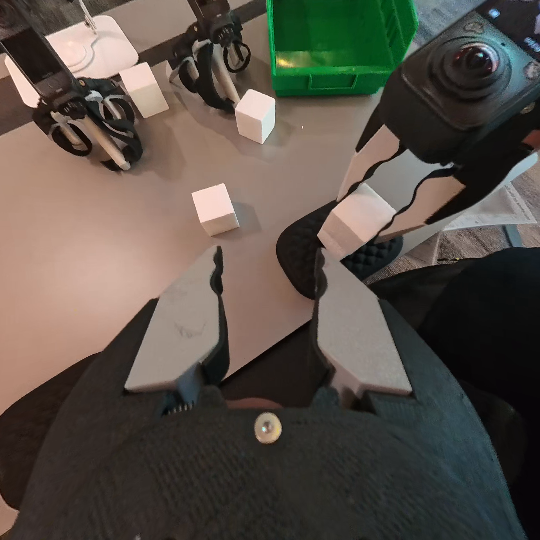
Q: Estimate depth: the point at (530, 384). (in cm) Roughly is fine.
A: 19 centimeters
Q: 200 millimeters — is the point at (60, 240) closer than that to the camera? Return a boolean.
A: false
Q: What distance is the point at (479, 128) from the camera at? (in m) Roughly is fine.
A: 0.08 meters
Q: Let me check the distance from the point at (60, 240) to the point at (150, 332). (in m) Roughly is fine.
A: 0.40 meters
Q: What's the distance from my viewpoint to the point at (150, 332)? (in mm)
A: 77 millimeters
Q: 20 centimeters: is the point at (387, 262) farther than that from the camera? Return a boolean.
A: true
